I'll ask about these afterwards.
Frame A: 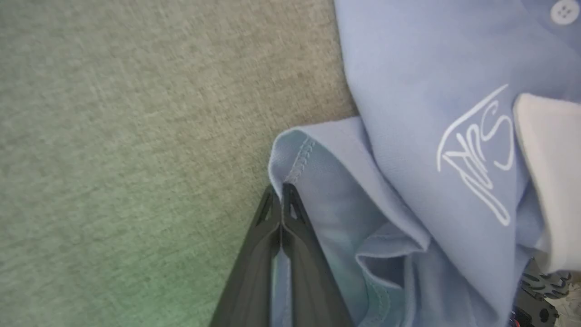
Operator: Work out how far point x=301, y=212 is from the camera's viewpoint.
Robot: 8.4 cm
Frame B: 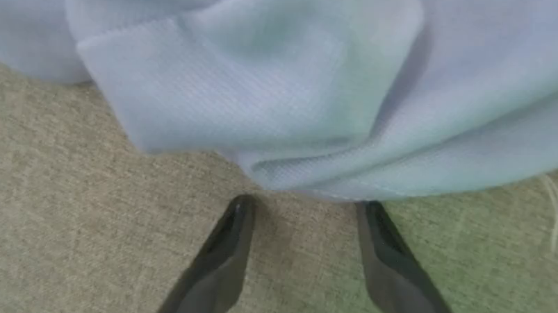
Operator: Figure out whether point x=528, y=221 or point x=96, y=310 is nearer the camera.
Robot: point x=528, y=221
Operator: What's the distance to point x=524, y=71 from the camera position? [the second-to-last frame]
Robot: 12.1 cm
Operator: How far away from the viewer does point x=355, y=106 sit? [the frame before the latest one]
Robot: 11.1 cm
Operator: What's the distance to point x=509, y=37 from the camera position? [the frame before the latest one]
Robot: 12.7 cm
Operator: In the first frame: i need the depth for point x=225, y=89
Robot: 9.7 cm
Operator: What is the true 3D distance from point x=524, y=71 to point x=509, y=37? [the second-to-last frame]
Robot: 2.4 cm
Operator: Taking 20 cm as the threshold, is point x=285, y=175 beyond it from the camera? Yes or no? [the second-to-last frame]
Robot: no
